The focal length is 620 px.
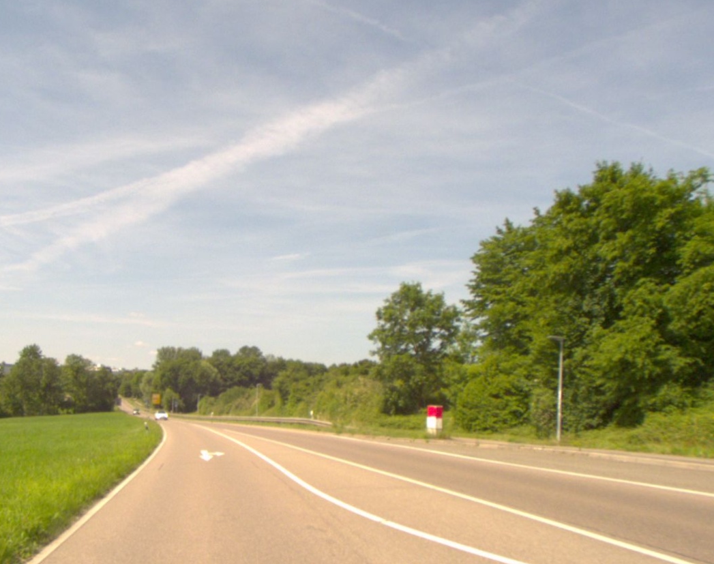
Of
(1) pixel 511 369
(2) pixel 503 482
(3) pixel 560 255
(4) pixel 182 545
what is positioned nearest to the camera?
(4) pixel 182 545

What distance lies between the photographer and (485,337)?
125ft

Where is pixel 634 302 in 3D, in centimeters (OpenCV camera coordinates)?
(955, 104, 2543)

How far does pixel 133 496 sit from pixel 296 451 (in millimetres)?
12101

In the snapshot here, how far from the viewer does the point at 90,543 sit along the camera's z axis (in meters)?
6.92

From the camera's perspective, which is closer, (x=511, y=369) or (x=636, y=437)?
(x=636, y=437)

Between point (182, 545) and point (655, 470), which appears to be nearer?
point (182, 545)

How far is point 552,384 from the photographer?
93.0ft

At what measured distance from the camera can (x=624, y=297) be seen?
26.3 metres

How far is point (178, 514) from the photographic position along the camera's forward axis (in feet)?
29.9

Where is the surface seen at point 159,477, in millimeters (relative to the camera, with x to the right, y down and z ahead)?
(-4881, 4730, 14191)

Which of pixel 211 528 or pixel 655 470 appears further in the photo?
pixel 655 470

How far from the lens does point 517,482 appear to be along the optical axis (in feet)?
44.2

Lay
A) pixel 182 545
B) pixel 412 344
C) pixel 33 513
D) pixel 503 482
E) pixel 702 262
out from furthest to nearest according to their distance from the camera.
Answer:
pixel 412 344 → pixel 702 262 → pixel 503 482 → pixel 33 513 → pixel 182 545

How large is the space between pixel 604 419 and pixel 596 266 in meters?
5.93

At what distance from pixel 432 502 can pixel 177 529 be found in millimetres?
4493

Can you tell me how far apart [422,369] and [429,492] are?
88.2ft

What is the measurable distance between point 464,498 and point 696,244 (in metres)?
16.6

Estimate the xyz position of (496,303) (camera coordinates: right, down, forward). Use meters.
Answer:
(6.57, 1.37, 33.96)

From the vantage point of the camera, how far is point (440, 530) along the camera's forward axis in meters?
8.16

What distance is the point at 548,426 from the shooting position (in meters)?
27.7

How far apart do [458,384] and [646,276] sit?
11.1 meters

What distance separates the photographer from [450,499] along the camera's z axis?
35.3 ft
